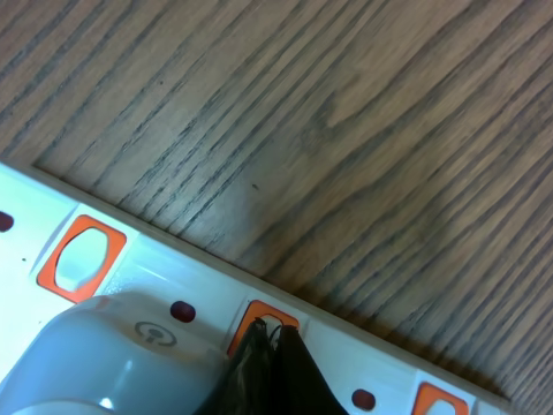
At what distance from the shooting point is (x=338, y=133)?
12.8 cm

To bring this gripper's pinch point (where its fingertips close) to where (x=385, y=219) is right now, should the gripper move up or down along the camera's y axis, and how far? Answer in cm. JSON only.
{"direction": "up", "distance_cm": 3.0}

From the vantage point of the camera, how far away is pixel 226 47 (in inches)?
5.05

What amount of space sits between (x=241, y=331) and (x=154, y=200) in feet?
0.173

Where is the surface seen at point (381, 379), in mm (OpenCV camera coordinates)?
(31, 50, 109)

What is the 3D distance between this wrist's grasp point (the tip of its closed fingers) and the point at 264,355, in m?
0.016

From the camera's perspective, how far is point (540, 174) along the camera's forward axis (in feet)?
0.430

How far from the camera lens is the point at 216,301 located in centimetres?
10.8

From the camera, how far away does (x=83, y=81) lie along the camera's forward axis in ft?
0.416

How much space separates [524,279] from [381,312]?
52mm

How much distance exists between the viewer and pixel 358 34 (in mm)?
128

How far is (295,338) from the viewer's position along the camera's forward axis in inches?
3.23

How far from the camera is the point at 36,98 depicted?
127 mm

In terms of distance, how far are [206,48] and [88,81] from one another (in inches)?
1.66

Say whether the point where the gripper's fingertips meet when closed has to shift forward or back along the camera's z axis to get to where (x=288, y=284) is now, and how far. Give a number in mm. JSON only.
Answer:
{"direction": "forward", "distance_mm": 32}

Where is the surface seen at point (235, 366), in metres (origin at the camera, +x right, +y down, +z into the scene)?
(-0.008, 0.029, 0.069)

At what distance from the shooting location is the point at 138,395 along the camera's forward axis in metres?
0.072

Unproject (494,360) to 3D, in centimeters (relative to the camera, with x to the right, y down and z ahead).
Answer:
(7.6, 5.3, 12.8)

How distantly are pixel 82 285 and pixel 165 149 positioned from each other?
5.0cm

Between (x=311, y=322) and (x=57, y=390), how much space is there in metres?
0.065

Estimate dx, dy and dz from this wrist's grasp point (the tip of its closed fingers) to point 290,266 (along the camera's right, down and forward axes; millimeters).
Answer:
(5, -14, 32)

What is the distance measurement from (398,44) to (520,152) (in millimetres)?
58
